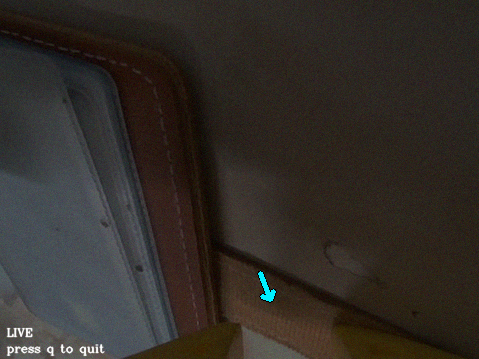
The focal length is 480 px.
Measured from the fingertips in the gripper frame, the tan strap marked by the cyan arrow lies 0.4 cm left, 0.6 cm up and 0.6 cm forward.
